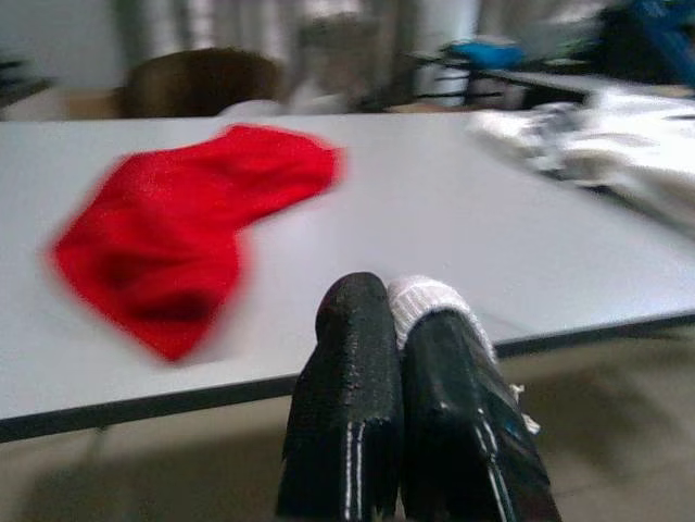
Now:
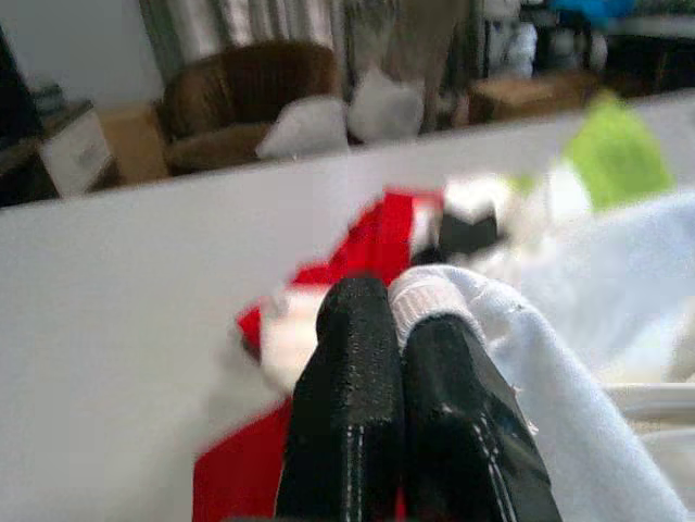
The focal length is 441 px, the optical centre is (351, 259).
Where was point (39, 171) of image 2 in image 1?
out of view
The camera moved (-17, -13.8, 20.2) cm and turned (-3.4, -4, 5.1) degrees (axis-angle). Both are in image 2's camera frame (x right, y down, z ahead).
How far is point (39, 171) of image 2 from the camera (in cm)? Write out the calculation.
In image 1: out of view, so can't triangulate
Estimated depth ≈ 97.2 cm
